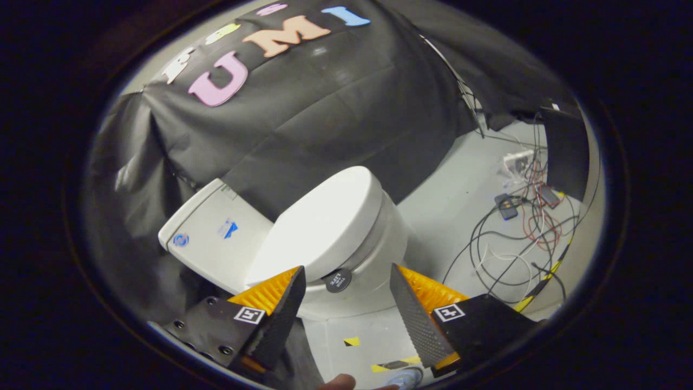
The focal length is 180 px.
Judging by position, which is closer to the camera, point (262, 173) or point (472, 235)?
point (472, 235)

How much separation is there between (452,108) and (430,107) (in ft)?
0.583

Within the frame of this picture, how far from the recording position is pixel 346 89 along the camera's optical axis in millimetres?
598

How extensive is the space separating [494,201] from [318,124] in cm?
81.0

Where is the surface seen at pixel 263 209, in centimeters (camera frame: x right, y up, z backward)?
(-41.9, -4.0, -78.1)

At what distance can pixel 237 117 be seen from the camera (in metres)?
0.567

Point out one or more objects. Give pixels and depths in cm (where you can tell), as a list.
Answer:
- cistern [211, 239]: 38.5 cm
- bowl [379, 254]
- small round dark tag [338, 281]

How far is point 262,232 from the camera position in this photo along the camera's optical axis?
566mm

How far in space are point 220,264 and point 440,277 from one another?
70.0 centimetres

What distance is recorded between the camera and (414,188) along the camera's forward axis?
0.897m

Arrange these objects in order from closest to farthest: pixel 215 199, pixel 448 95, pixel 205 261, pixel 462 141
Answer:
pixel 205 261 < pixel 215 199 < pixel 448 95 < pixel 462 141

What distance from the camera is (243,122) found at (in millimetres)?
587

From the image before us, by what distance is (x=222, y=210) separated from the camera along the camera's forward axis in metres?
0.469

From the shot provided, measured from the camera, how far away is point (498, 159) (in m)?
0.642

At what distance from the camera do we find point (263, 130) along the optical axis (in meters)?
0.627

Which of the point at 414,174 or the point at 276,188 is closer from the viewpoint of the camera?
the point at 276,188

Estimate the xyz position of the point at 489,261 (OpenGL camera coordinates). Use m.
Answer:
(0.459, -0.226, -0.419)

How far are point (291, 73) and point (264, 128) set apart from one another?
0.992 feet
